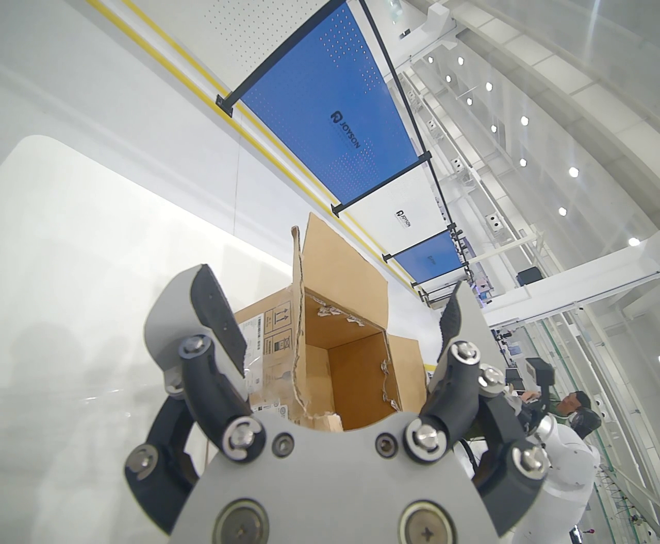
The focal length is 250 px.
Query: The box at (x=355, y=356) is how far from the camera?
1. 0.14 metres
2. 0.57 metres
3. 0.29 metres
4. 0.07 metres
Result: 2
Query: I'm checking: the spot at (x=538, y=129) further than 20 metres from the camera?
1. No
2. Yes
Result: 1
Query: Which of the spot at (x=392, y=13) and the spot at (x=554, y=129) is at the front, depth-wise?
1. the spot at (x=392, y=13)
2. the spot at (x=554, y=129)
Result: 2
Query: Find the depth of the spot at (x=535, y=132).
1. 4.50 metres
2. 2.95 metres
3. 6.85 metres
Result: 3
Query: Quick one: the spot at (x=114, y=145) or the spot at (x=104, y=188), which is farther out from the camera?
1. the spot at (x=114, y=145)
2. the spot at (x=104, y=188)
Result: 1
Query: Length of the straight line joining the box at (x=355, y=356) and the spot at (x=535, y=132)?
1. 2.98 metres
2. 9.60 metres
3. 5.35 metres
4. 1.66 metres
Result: 2
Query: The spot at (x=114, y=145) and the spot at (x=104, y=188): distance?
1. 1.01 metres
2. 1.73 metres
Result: 1
